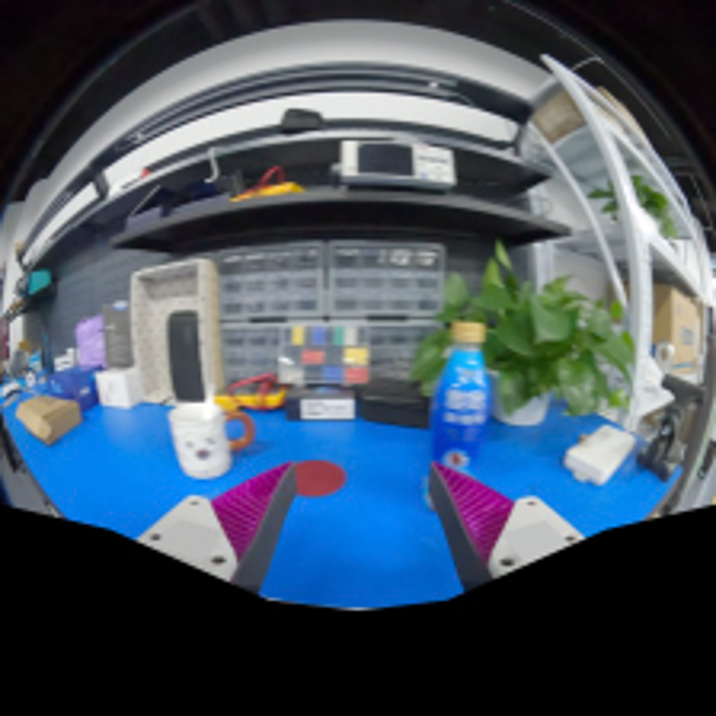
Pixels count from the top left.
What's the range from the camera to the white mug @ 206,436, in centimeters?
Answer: 32.0
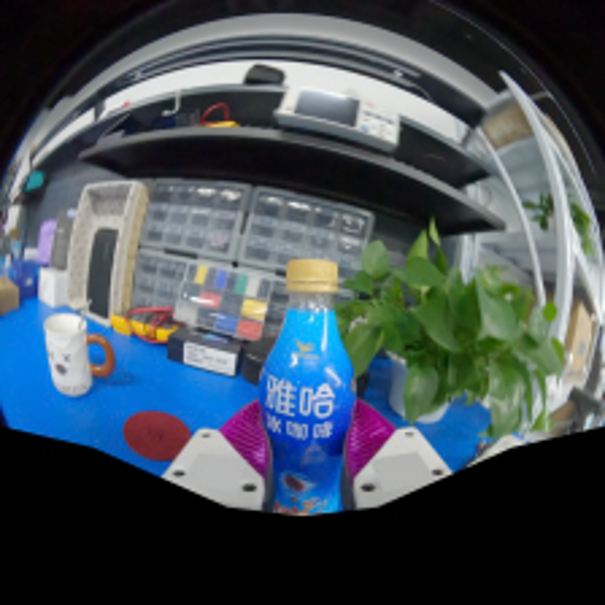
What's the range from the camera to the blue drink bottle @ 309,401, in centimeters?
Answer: 9.7
